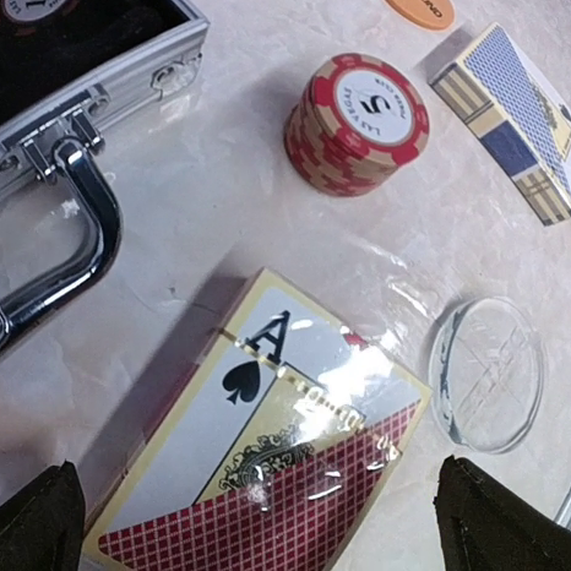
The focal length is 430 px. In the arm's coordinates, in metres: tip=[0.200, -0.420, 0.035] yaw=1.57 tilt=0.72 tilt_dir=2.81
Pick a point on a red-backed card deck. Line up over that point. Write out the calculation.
Red-backed card deck: pixel (266, 463)
Where the gripper would land: (248, 483)
Error right in the picture: about 0.005 m
Error up in the picture: about 0.005 m
Picture right, in the arm's axes = (cos(yaw), sin(yaw)) = (cos(1.57), sin(1.57)) = (0.001, 1.000)
Picture up, in the arm's axes = (-sin(yaw), cos(yaw)) = (-1.000, 0.001)
Move = error right * picture right + error up * picture up = 0.005 * (0.001, 1.000) + 0.005 * (-1.000, 0.001) = (-0.005, 0.005) m
Goal = tip + move = (0.200, -0.420) + (-0.005, 0.005) = (0.195, -0.415) m
Distance to move = sqrt((-0.005)^2 + 0.005^2) = 0.007 m
Lined up to begin with (within 0.02 m)? 0.007 < 0.02, so yes
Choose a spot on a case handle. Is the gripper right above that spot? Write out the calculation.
Case handle: pixel (32, 304)
Where the gripper would land: (248, 483)
Error right in the picture: about -0.056 m
Error up in the picture: about 0.046 m
Picture right, in the arm's axes = (cos(yaw), sin(yaw)) = (cos(1.57), sin(1.57)) = (0.001, 1.000)
Picture up, in the arm's axes = (-sin(yaw), cos(yaw)) = (-1.000, 0.001)
Move = error right * picture right + error up * picture up = -0.056 * (0.001, 1.000) + 0.046 * (-1.000, 0.001) = (-0.046, -0.056) m
Goal = tip + move = (0.200, -0.420) + (-0.046, -0.056) = (0.154, -0.476) m
Distance to move = sqrt((-0.046)^2 + (-0.056)^2) = 0.072 m
Lined up (within 0.02 m)? 0.072 >= 0.02, so no
